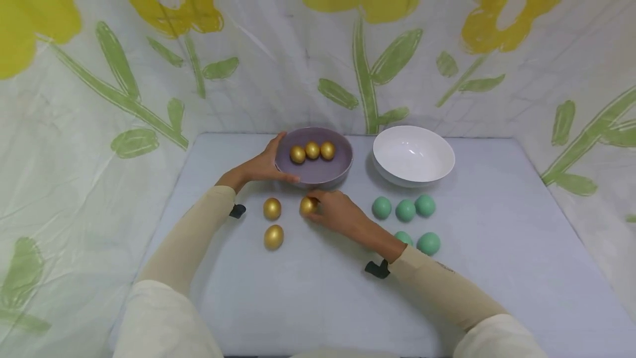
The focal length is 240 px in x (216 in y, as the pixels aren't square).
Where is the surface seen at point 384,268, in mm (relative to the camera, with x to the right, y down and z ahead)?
(119, 189, 448)

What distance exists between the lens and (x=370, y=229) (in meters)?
0.438

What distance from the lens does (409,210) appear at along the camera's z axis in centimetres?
55.9

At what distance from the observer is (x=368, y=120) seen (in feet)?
2.189

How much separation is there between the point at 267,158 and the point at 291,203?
139 mm

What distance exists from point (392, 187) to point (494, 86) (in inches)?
13.95

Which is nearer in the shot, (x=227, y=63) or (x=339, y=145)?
(x=227, y=63)

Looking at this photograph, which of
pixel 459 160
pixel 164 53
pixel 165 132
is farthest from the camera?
pixel 459 160

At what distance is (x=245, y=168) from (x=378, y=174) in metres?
0.345

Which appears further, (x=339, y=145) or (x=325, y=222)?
(x=339, y=145)

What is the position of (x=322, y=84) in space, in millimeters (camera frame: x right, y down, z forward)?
(2, -254, 566)

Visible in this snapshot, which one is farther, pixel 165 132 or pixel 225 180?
pixel 165 132

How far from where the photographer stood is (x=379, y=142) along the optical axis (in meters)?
0.611

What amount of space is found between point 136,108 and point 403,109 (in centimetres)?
61.1

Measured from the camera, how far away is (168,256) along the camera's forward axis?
1.226 ft

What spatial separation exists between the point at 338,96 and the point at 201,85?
330 millimetres

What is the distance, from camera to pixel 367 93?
584 millimetres

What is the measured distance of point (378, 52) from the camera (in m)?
0.480

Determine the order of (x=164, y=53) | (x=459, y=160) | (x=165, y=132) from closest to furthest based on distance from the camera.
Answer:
(x=164, y=53) → (x=165, y=132) → (x=459, y=160)

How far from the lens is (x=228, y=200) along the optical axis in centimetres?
46.8

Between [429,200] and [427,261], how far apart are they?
8.87 inches

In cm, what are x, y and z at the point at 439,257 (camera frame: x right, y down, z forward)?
(25.4, 18.8, 50.6)

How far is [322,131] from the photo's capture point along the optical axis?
25.35 inches
